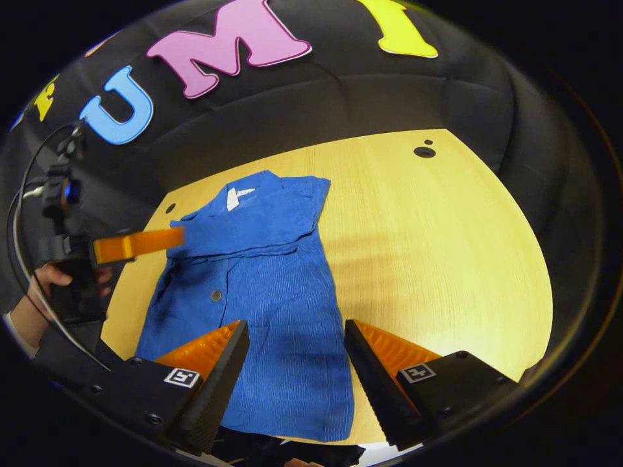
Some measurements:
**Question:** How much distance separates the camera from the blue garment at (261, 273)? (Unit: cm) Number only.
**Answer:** 34.0

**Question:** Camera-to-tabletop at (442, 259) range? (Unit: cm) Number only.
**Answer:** 26.3

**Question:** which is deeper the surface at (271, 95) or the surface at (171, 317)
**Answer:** surface at (271, 95)

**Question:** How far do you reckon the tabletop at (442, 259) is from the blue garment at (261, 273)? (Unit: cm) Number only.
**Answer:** 29.4

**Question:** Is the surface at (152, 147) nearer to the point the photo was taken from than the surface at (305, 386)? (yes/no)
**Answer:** no

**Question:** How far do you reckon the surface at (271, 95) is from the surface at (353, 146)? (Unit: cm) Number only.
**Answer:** 27.6

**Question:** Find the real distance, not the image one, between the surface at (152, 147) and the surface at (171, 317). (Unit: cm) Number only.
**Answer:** 65.8

